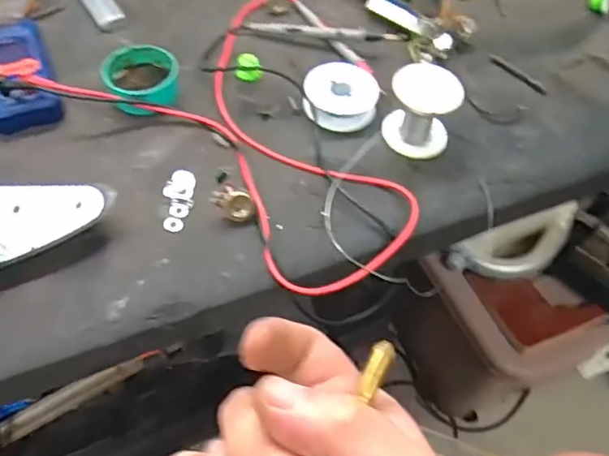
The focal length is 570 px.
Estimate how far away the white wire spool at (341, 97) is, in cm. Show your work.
Endpoints: (302, 99), (379, 99)
Physical size: about 6.8 cm
Size in pixels = 379 - 302 = 77 px
Distance = focal length * physical size / size in pixels = 570 * 6.8 / 77 = 50.3 cm
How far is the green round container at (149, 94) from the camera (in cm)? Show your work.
Endpoints: (100, 73), (178, 73)
Physical size: about 6.8 cm
Size in pixels = 178 - 100 = 78 px
Distance = focal length * physical size / size in pixels = 570 * 6.8 / 78 = 49.7 cm
